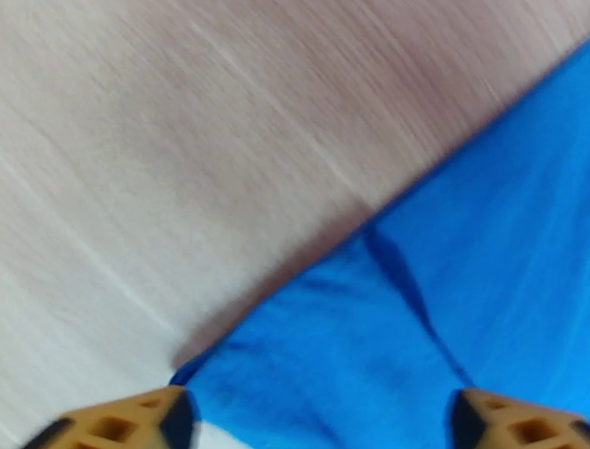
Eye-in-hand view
The camera is separated from the spot at <190, 251> by 5.5in.
In camera coordinates, the spot at <36, 222> has a depth of 5.1in.
Comparing the spot at <153, 293> and the spot at <83, 418>, the more distant object is the spot at <153, 293>.
The estimated depth of the spot at <261, 57> from the camera is 4.8in.
The camera depth at the spot at <442, 101> is 5.2in.
The spot at <440, 421> and the spot at <83, 418> are 7.4in apart.
